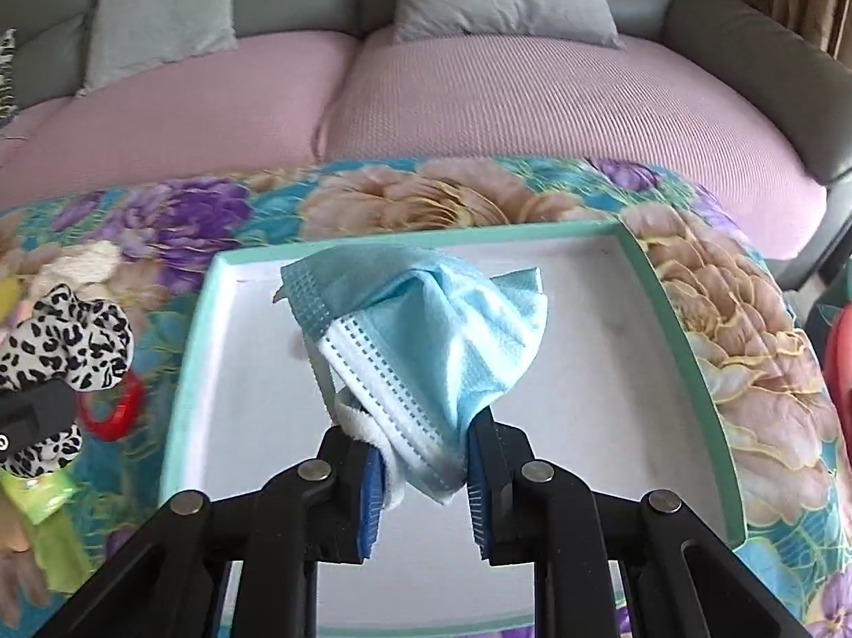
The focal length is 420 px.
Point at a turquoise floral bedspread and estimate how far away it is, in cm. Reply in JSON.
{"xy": [479, 195], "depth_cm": 34.7}
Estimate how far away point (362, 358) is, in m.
0.097
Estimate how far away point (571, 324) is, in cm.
25.7
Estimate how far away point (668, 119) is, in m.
0.454
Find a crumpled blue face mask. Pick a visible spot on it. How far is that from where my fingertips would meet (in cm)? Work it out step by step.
Where the fingertips would meet: pixel (423, 396), depth ≈ 12.9 cm
Crumpled blue face mask: pixel (427, 337), depth ≈ 9.6 cm
Ahead = object depth − fingertip depth = 9.6 − 12.9 = -3.3 cm
Right of the fingertips ≈ 0.1 cm
Down from the fingertips ≈ -2.3 cm
Total distance = √(ahead² + right² + down²) = √((-3.3)² + 0.1² + (-2.3)²) = 4.0 cm
